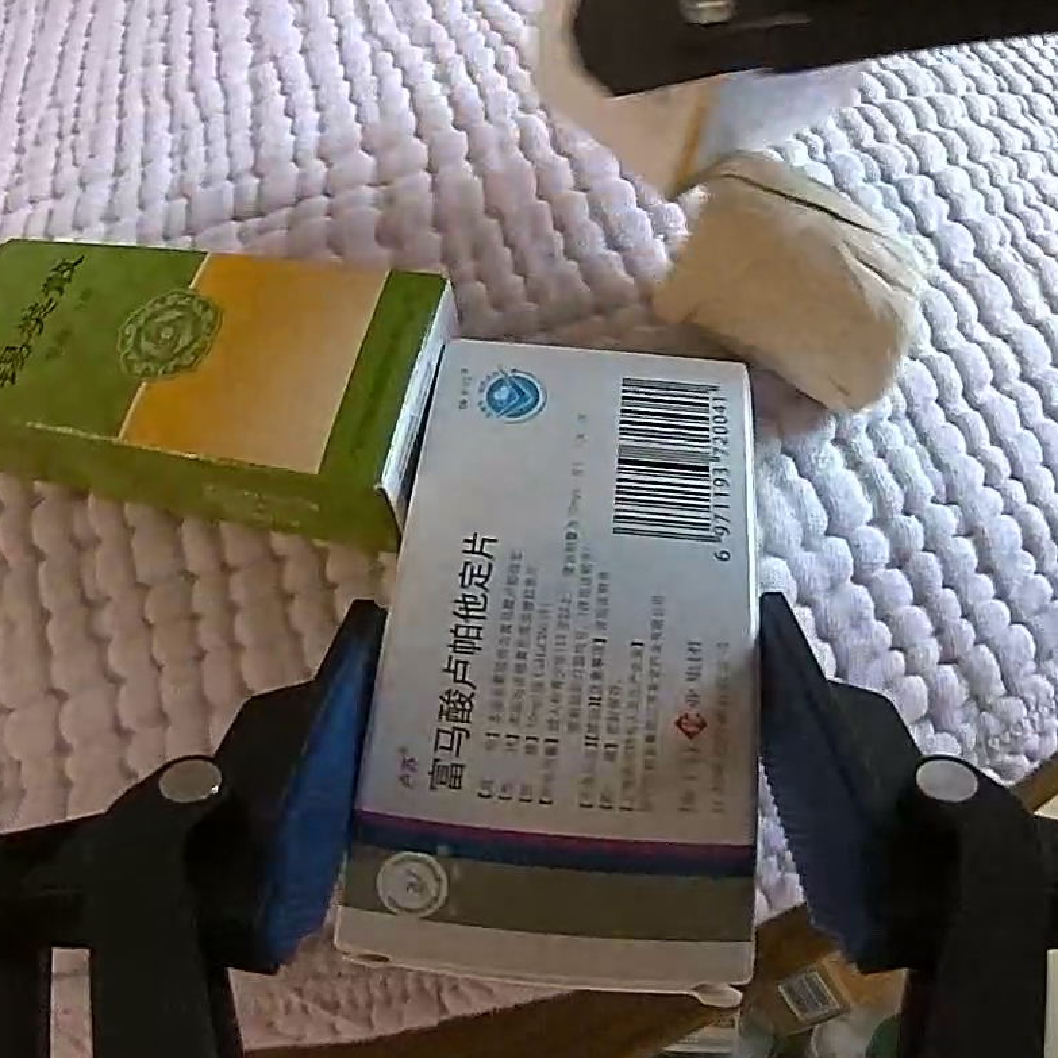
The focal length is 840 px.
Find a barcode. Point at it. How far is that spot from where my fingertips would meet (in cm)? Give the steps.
Where the fingertips would meet: at (555, 638), depth ≈ 13.1 cm
Barcode: at (670, 419), depth ≈ 13.8 cm
Ahead = object depth − fingertip depth = 13.8 − 13.1 = 0.7 cm
Right of the fingertips ≈ 1.9 cm
Down from the fingertips ≈ -3.5 cm
Total distance = √(ahead² + right² + down²) = √(0.7² + 1.9² + (-3.5)²) = 4.0 cm
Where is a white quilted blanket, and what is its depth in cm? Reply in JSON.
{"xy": [204, 77], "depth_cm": 22.2}
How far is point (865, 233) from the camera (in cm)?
14.8
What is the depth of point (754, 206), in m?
0.15
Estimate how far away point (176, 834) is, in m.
0.07
